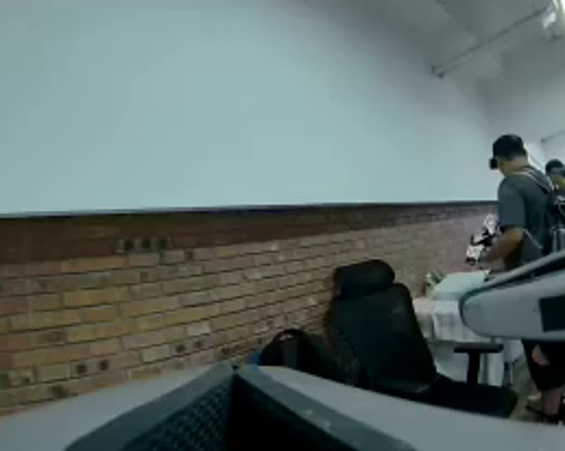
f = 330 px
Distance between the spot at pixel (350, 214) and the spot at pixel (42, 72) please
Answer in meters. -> 1.692 m or so.
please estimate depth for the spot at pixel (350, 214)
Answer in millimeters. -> About 1970 mm.
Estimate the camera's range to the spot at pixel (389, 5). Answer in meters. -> 2.591 m or so.
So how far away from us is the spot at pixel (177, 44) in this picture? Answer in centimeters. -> About 123.5 cm from the camera.
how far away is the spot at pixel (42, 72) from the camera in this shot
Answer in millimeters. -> Its depth is about 854 mm.
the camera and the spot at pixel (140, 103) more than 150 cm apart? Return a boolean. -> false
